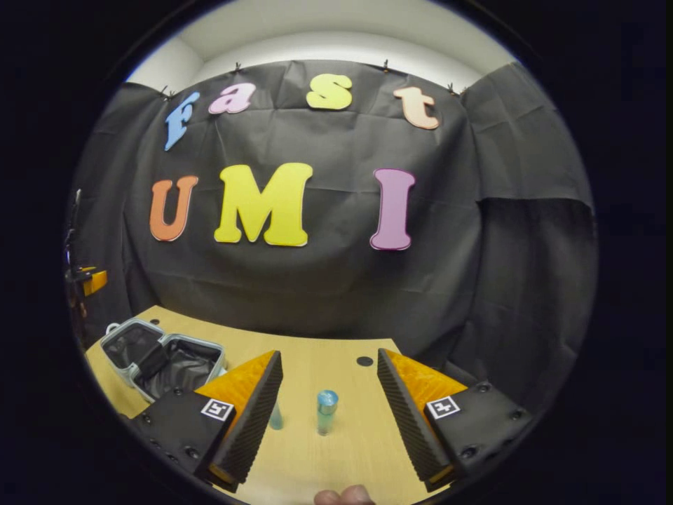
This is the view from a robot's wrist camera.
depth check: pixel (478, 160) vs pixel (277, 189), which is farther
Pixel (478, 160), it's more distant.
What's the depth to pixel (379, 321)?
The depth is 0.821 m.
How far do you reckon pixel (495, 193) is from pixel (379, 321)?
Just about 0.832 m.
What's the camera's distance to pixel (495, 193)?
It's roughly 0.778 m from the lens.
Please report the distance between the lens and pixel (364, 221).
The camera is 0.742 m from pixel (364, 221).
